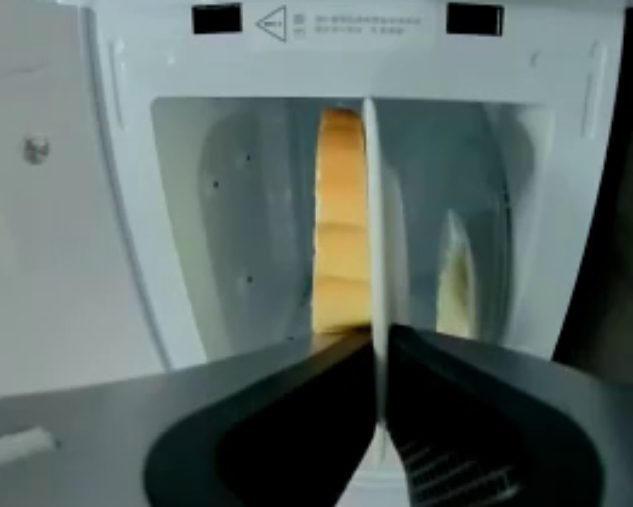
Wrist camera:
From the camera's viewpoint, the closer of point <221, 348> and point <340, 221> is point <340, 221>.
The real-world distance between point <280, 23> and point <200, 289> is approximately 6.2 inches.
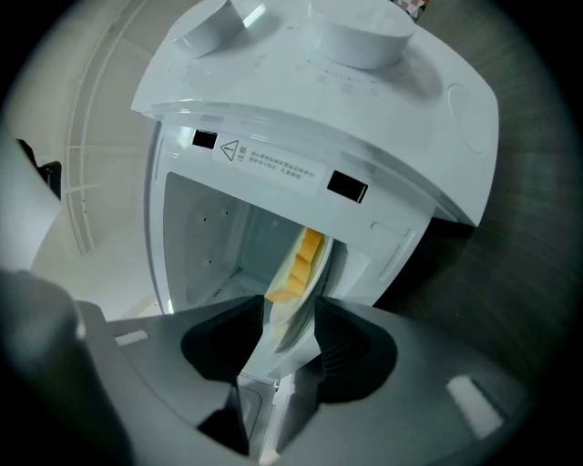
From the camera's viewpoint, the closer of point <226, 232> and point <331, 167> is point <331, 167>.
The real-world distance between point <168, 155> and point <226, 232> is approximately 9.8 inches.
